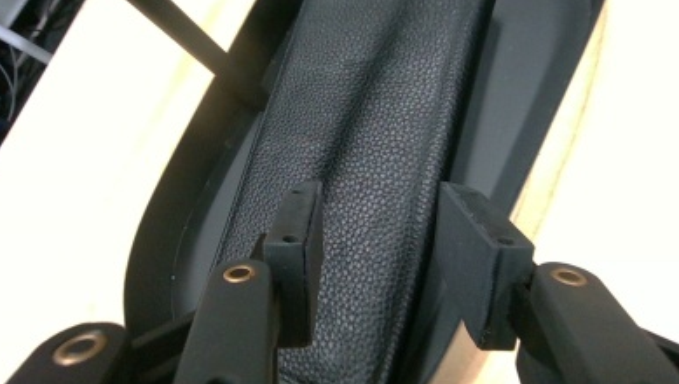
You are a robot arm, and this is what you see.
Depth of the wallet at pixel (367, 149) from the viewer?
16.4 cm
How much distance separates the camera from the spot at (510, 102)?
16.7 cm
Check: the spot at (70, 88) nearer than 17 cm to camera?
no
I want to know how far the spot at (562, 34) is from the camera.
16.7 cm
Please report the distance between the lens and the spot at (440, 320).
15.2 cm
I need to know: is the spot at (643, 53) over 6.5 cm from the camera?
yes
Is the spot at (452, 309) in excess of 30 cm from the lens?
no
